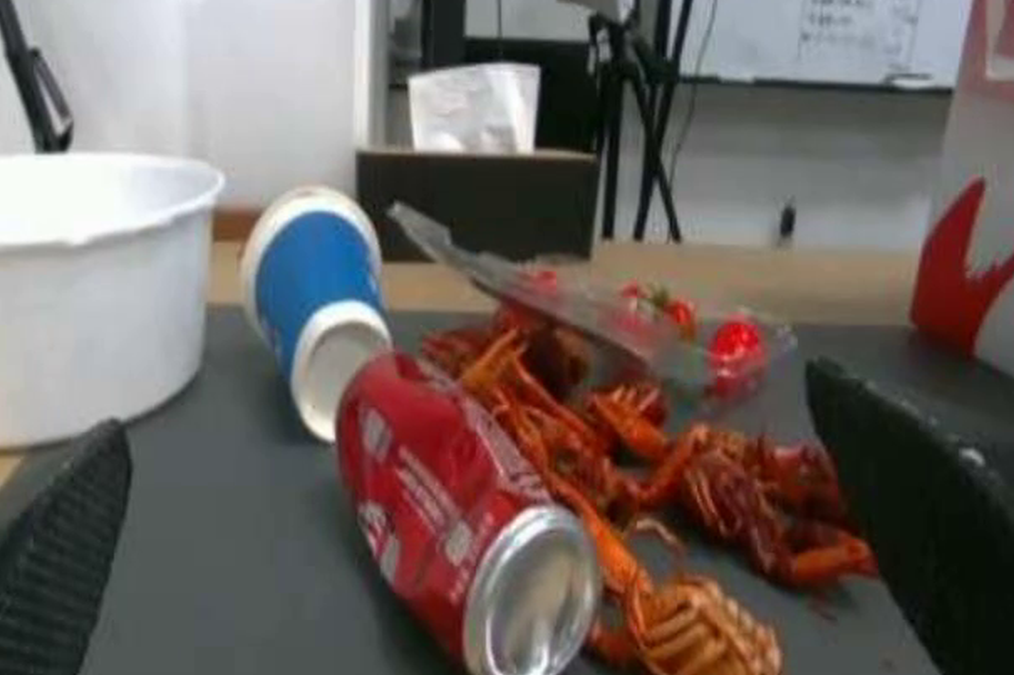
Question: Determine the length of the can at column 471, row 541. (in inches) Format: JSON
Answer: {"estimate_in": 5.5}

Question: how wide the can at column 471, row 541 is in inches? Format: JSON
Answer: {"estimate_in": 2.6}

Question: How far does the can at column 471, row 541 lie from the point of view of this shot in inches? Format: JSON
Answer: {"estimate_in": 10.9}

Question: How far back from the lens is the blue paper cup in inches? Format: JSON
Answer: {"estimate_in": 18.3}

